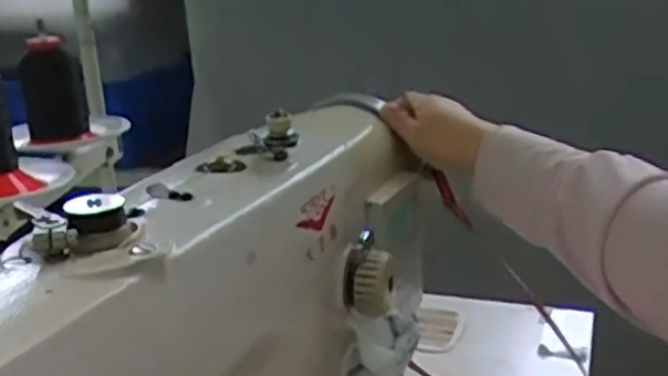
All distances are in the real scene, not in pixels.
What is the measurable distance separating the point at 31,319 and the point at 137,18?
4.504 feet

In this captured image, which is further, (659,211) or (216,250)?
(659,211)

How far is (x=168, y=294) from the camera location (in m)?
0.309

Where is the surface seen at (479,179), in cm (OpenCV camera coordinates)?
(10.1, -0.6, 52.5)

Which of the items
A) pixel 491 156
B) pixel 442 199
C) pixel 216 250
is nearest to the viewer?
pixel 216 250

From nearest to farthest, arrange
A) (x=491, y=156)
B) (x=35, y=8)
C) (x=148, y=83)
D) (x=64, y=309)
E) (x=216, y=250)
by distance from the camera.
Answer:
(x=64, y=309) < (x=216, y=250) < (x=491, y=156) < (x=148, y=83) < (x=35, y=8)

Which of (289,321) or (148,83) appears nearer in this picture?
(289,321)

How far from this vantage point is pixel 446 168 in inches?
21.84

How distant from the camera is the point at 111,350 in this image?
0.287 metres

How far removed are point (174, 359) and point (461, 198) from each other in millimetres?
324

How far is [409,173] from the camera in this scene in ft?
1.875

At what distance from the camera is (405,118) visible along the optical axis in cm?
59.3

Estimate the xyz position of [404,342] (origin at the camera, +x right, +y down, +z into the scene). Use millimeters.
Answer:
(44, 96, 468)

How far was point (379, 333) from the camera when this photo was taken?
47.5 cm

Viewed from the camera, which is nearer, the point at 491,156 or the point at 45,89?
the point at 491,156

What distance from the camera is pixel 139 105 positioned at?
161.5cm

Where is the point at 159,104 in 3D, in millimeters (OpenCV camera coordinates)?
(-382, -183, 1629)

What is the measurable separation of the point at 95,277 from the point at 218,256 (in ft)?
0.218

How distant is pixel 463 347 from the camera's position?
64.6cm

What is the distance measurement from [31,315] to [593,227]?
33.4cm

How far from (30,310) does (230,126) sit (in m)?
1.300

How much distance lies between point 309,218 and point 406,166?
170 millimetres

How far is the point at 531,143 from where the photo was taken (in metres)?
0.504
